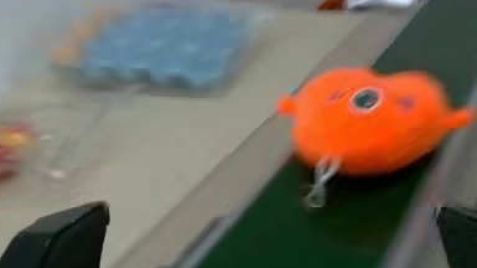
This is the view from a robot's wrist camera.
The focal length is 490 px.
- What depth would a depth sensor at the camera report for the fish at (368, 122)?
A) 24.6 centimetres
B) 35.0 centimetres
- A
- what length is the fish at (368, 122)
A) 5.7 centimetres
B) 10.2 centimetres
- B
